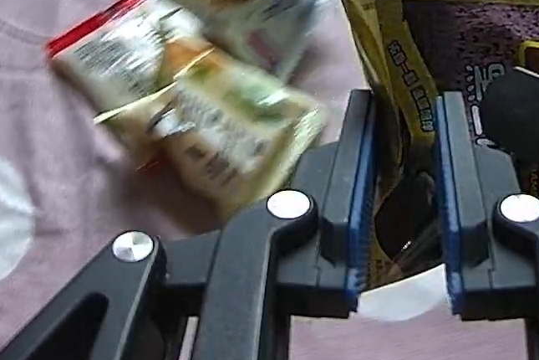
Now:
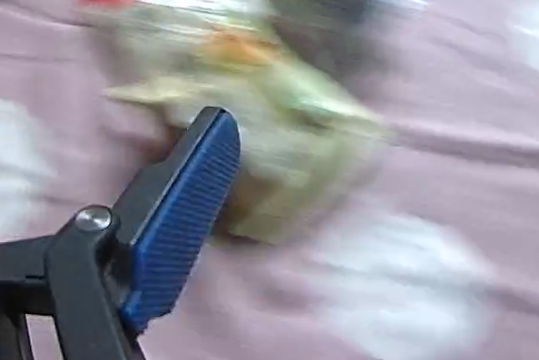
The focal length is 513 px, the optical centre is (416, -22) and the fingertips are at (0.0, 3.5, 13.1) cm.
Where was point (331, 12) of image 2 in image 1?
[268, 15]
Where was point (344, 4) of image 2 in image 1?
[279, 6]
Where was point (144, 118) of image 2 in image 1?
[123, 142]
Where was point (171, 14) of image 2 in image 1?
[127, 44]
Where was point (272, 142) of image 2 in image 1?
[242, 138]
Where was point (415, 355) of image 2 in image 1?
[414, 310]
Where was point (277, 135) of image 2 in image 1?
[245, 131]
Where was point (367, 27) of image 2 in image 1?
[301, 25]
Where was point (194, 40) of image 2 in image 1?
[151, 64]
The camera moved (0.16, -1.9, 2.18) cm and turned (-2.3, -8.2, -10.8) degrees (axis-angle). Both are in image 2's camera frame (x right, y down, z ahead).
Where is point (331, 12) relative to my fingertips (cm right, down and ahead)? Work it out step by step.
Match in image 1: (268, 15)
Lens distortion: small
Corrected for the turn = (268, 15) rotated by (2.3, 8.2, 10.8) degrees = (342, -27)
Shift in y = -27 - 12 = -39 px
Pixels from centre = -27 - (-22) = -5 px
Depth = (focal length × move down - pixels from centre × move ahead) / shift = (513 × (-1.9) - (-5) × 2.18) / (-39) = (-974.7 - (-10.9)) / (-39) = -963.8 / (-39) = 24.7 cm
Right of the camera = (x - centre x) × depth / focal length = (331 - 416) × 24.7 / 513 = -4.1 cm
Down from the camera = (y - centre y) × depth / focal length = (12 - (-22)) × 24.7 / 513 = 1.6 cm
Offset = (right, down, depth) - fingertips = (-4.1, 1.6, 24.7) - (0.0, 3.5, 13.1) = (-4.1, -1.9, 11.6) cm
Between the fingers? no
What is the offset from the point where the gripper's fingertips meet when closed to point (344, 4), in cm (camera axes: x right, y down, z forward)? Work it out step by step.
Match in image 1: (279, 6)
Lens distortion: small
Corrected for the turn = (279, 6) rotated by (2.3, 8.2, 10.8) degrees = (354, -34)
Shift in y = -34 - 4 = -38 px
Pixels from centre = -34 - (-22) = -12 px
Depth = (focal length × move down - pixels from centre × move ahead) / shift = (513 × (-1.9) - (-12) × 2.18) / (-38) = (-974.7 - (-26.16)) / (-38) = -948.54 / (-38) = 25.0 cm
Right of the camera = (x - centre x) × depth / focal length = (344 - 416) × 25.0 / 513 = -3.5 cm
Down from the camera = (y - centre y) × depth / focal length = (4 - (-22)) × 25.0 / 513 = 1.3 cm
Offset = (right, down, depth) - fingertips = (-3.5, 1.3, 25.0) - (0.0, 3.5, 13.1) = (-3.5, -2.2, 11.9) cm
Between the fingers? no
